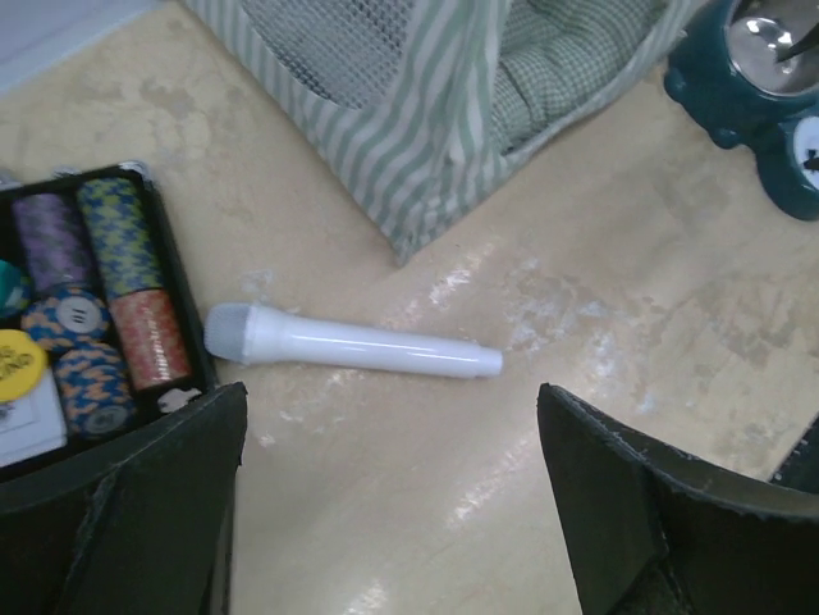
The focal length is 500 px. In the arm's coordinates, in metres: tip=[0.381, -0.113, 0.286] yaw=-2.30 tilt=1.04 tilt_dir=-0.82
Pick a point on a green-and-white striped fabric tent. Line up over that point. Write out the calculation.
Green-and-white striped fabric tent: pixel (425, 99)
Going straight down, the gripper lands at: (349, 403)
Error right in the image ~ 0.033 m
Error up in the image ~ 0.178 m
Image right, in the arm's axes = (cos(yaw), sin(yaw)) = (cos(-2.30), sin(-2.30)) = (-0.666, -0.746)
Image up, in the arm's axes = (-sin(yaw), cos(yaw)) = (0.746, -0.666)
Move = error right * image right + error up * image up = 0.033 * (-0.666, -0.746) + 0.178 * (0.746, -0.666) = (0.111, -0.143) m
New position = tip + move = (0.381, -0.113) + (0.111, -0.143) = (0.492, -0.256) m
Distance to move = sqrt(0.111**2 + (-0.143)**2) = 0.181 m
Lined up already (within 0.02 m)? 0.181 >= 0.02, so no
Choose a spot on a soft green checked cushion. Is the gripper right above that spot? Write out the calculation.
Soft green checked cushion: pixel (564, 48)
Going straight down, the gripper lands at: (349, 403)
Error right in the image ~ 0.182 m
Error up in the image ~ 0.317 m
Image right, in the arm's axes = (cos(yaw), sin(yaw)) = (cos(-2.30), sin(-2.30)) = (-0.666, -0.746)
Image up, in the arm's axes = (-sin(yaw), cos(yaw)) = (0.746, -0.666)
Move = error right * image right + error up * image up = 0.182 * (-0.666, -0.746) + 0.317 * (0.746, -0.666) = (0.115, -0.347) m
New position = tip + move = (0.381, -0.113) + (0.115, -0.347) = (0.496, -0.460) m
Distance to move = sqrt(0.115**2 + (-0.347)**2) = 0.366 m
Lined up (within 0.02 m)? 0.366 >= 0.02, so no
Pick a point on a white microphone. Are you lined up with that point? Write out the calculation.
White microphone: pixel (246, 333)
Going straight down, the gripper lands at: (349, 403)
Error right in the image ~ -0.077 m
Error up in the image ~ 0.049 m
Image right, in the arm's axes = (cos(yaw), sin(yaw)) = (cos(-2.30), sin(-2.30)) = (-0.666, -0.746)
Image up, in the arm's axes = (-sin(yaw), cos(yaw)) = (0.746, -0.666)
Move = error right * image right + error up * image up = -0.077 * (-0.666, -0.746) + 0.049 * (0.746, -0.666) = (0.088, 0.025) m
New position = tip + move = (0.381, -0.113) + (0.088, 0.025) = (0.469, -0.088) m
Distance to move = sqrt(0.088**2 + 0.025**2) = 0.091 m
Lined up (within 0.02 m)? 0.091 >= 0.02, so no
